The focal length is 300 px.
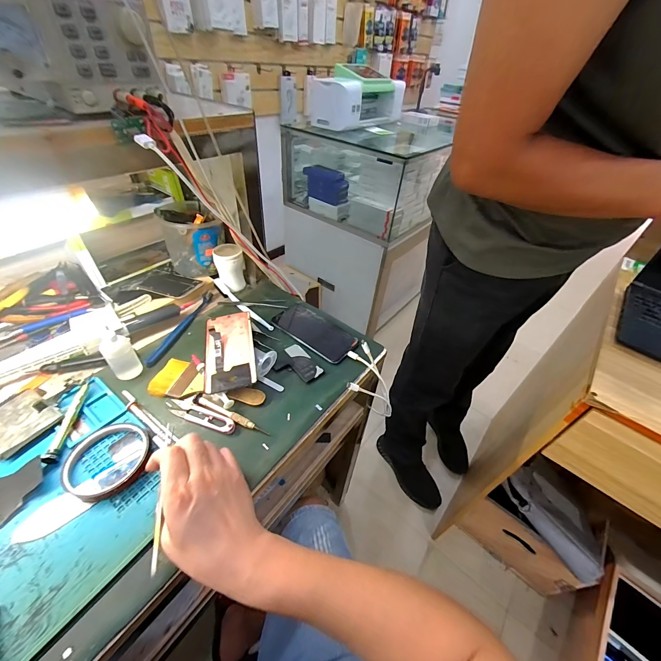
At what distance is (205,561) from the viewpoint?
0.831 feet

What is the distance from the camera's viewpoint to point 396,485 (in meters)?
1.073

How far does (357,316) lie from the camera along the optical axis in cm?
133.7

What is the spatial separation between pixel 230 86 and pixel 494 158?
4.566 ft

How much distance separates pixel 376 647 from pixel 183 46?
1.735 m

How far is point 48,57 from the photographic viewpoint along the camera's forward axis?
28.2 centimetres

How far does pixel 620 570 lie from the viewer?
0.775 metres

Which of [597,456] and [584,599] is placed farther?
[584,599]

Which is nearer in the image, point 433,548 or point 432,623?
point 432,623

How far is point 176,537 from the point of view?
25.7 centimetres

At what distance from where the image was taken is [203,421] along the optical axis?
39.4 cm

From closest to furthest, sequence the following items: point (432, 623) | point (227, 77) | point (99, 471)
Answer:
point (432, 623), point (99, 471), point (227, 77)

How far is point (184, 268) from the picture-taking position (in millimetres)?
596

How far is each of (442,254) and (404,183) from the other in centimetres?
51.0

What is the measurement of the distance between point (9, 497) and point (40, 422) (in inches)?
3.50

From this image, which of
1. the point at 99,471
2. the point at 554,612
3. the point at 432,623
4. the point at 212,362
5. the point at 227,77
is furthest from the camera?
the point at 227,77

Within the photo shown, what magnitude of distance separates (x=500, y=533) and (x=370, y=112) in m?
1.515

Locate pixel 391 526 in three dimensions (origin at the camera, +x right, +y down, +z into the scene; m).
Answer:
(0.207, 0.671, 1.026)

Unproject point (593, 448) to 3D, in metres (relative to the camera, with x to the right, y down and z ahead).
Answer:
(0.424, 0.190, 0.485)

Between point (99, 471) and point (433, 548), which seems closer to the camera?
point (99, 471)

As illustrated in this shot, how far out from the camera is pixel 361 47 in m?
1.665

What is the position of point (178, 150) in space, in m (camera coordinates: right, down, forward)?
(-0.181, -0.214, 0.358)

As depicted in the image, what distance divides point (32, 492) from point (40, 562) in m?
0.071
